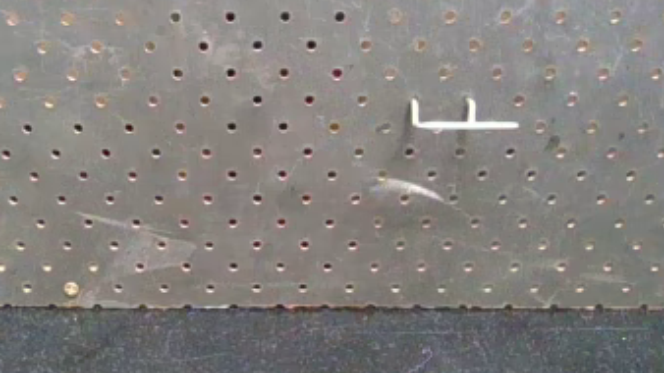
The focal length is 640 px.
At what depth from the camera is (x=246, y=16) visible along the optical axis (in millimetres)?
309

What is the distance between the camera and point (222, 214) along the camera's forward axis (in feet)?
1.113

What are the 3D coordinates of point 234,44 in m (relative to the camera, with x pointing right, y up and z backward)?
(-0.048, 0.068, -0.313)

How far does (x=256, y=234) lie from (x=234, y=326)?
53mm

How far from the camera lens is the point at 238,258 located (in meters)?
0.349

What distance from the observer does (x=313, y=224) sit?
0.347m

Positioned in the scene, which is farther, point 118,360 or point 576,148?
point 576,148

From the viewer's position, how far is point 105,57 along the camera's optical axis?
0.306 m

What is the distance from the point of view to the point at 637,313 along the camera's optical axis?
0.382 m

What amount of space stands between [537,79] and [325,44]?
10.6 centimetres

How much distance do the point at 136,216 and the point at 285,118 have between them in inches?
3.76

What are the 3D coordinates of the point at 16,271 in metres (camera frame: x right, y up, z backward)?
(-0.177, -0.047, -0.335)

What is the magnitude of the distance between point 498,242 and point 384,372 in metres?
0.098

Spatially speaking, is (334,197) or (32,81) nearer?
(32,81)

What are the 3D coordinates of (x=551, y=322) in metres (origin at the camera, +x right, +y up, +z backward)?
(0.120, -0.077, -0.367)

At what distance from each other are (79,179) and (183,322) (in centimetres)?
9.7

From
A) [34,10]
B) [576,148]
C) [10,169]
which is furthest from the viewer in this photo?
[576,148]

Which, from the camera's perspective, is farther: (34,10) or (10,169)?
(10,169)

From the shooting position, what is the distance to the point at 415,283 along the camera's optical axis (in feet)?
1.200

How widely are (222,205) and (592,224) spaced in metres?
0.199

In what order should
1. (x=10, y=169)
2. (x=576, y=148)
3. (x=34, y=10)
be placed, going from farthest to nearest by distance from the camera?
1. (x=576, y=148)
2. (x=10, y=169)
3. (x=34, y=10)

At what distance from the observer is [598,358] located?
1.130 ft

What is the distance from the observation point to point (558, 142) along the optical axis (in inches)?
13.70
